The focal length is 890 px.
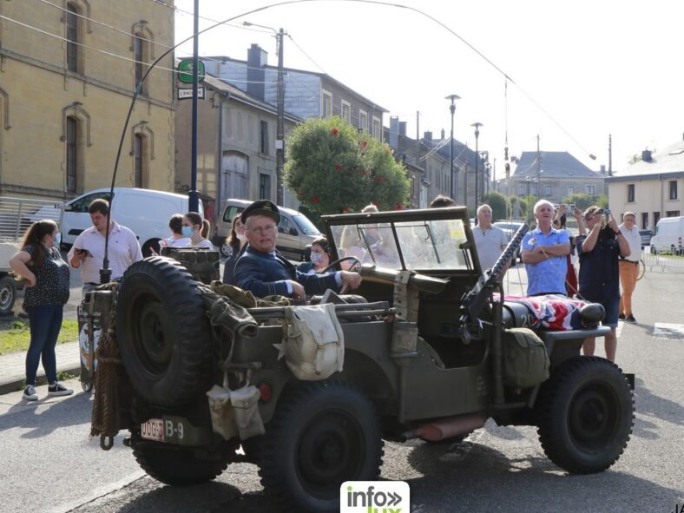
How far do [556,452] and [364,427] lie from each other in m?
1.49

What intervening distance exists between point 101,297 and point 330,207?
34124mm

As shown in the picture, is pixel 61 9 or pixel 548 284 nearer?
pixel 548 284

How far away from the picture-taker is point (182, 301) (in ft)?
13.9

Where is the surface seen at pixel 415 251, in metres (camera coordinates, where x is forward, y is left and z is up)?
(5.77, -0.48, 0.03)

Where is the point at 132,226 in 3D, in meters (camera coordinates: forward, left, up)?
(23.41, 5.49, 0.80)

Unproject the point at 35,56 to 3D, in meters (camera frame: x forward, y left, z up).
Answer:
(28.20, 9.67, 6.30)

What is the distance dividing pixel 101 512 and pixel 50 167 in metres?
26.0

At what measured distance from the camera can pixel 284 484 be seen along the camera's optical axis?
168 inches

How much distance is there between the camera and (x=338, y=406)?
445 centimetres

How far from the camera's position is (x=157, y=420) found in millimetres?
4541

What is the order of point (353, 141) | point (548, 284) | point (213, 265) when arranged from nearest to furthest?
point (213, 265) < point (548, 284) < point (353, 141)

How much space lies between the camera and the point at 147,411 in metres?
4.74

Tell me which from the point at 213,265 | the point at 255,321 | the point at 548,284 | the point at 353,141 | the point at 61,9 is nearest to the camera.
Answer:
the point at 255,321

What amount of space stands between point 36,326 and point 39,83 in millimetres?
22174

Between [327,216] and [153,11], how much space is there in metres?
30.3

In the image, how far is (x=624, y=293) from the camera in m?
15.0

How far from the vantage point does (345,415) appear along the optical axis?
4525mm

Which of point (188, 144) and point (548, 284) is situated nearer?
point (548, 284)

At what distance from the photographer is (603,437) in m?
5.60

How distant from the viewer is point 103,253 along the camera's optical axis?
8.81m

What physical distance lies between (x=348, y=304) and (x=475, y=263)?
1.19 metres

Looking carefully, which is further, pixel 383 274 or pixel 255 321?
pixel 383 274
